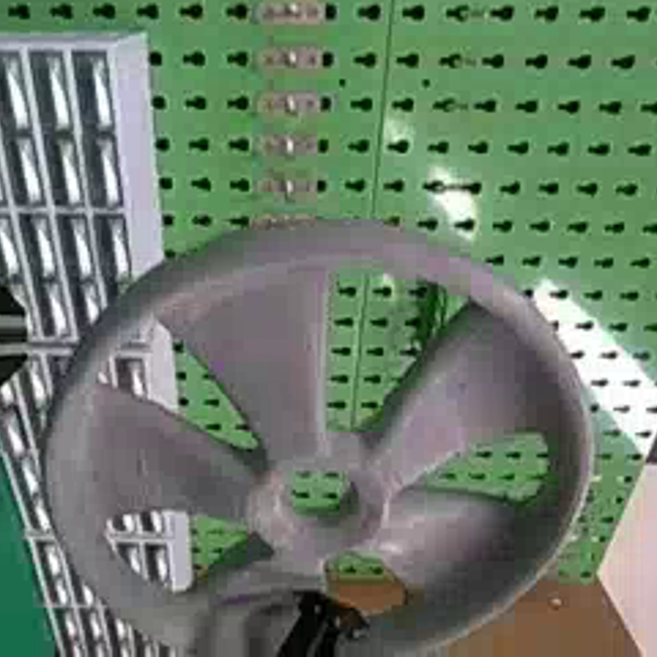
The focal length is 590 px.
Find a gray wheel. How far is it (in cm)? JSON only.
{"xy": [466, 543], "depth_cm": 35.8}
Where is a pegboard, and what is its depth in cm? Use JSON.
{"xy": [559, 132], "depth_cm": 71.5}
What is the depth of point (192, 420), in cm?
95.4
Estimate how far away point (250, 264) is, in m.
0.248
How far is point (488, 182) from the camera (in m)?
0.748
